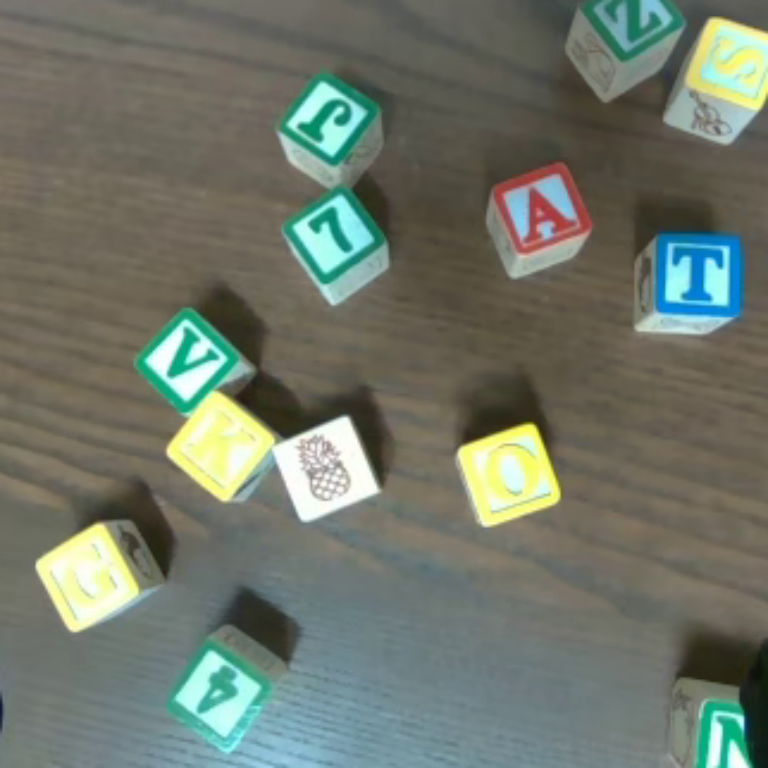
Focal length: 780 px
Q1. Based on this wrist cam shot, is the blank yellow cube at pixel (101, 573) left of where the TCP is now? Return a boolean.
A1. True

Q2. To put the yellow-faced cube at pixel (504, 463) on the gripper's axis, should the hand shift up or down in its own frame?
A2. down

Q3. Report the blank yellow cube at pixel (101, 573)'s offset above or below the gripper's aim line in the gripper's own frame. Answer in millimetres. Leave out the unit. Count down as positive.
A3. 105

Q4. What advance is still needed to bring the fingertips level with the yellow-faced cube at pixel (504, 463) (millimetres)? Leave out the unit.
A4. 168

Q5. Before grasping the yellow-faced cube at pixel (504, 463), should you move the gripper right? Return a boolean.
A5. True

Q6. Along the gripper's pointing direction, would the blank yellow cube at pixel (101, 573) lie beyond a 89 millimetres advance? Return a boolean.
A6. True

